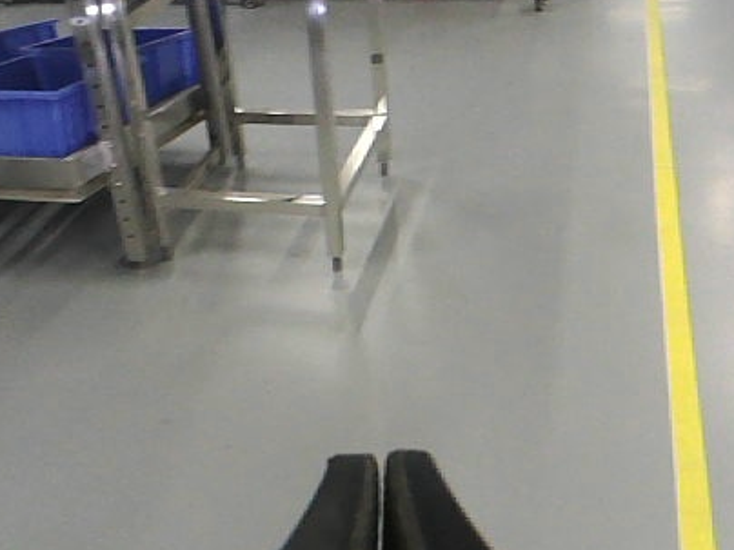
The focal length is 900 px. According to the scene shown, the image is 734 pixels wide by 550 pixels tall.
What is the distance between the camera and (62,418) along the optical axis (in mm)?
1804

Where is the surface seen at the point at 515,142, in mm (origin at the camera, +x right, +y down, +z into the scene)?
(465, -417, 2832)

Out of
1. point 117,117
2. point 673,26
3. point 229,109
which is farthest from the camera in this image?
point 673,26

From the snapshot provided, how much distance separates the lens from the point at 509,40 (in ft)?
12.195

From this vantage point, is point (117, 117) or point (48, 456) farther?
point (117, 117)

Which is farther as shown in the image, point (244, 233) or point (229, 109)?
point (229, 109)

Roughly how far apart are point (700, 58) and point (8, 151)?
2.493 m

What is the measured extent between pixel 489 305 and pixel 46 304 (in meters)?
1.063

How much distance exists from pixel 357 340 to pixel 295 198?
0.418 meters

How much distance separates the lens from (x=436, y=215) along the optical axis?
8.042 ft

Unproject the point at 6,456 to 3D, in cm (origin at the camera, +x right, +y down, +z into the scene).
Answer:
(-68.5, 34.6, 171.9)

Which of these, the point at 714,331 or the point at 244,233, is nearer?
the point at 714,331

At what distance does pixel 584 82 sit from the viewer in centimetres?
325.1

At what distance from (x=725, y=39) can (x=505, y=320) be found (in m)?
2.191

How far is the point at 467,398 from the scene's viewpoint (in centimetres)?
176.3

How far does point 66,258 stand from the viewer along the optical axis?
2378mm

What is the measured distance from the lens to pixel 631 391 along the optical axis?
5.747 ft

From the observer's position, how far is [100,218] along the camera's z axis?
8.443 feet

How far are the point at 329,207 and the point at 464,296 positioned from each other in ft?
1.255

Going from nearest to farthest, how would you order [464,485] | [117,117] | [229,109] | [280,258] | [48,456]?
1. [464,485]
2. [48,456]
3. [117,117]
4. [280,258]
5. [229,109]

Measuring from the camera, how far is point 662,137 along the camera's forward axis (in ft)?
9.153

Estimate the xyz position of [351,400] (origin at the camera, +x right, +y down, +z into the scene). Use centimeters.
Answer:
(-3.1, 25.1, 178.4)

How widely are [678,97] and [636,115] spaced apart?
229mm
